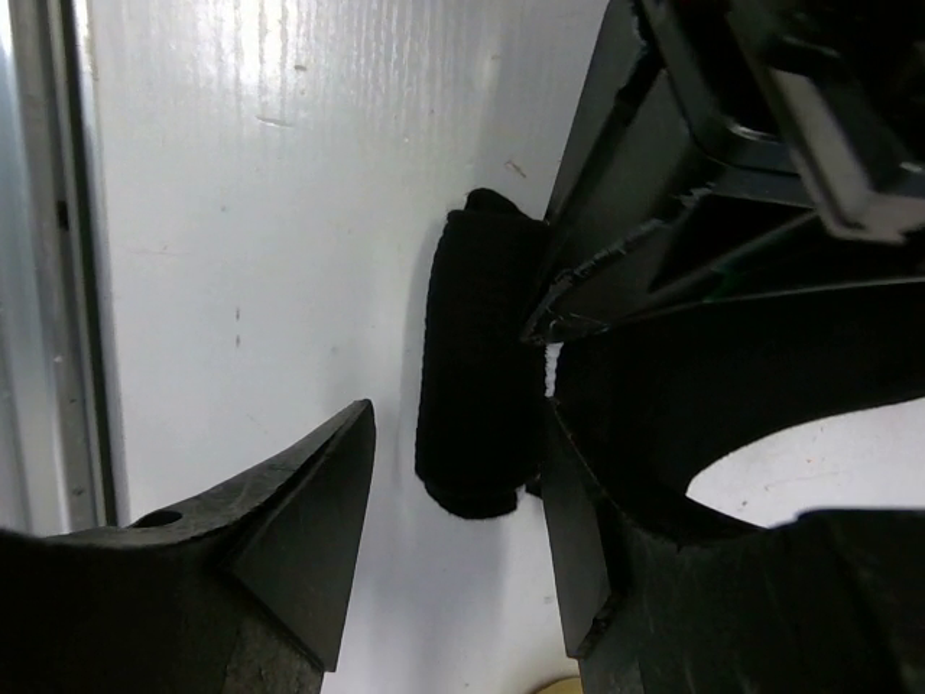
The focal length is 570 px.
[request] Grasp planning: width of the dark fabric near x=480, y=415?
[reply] Something like 33 mm.
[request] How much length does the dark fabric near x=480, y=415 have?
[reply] 90 mm, roughly.
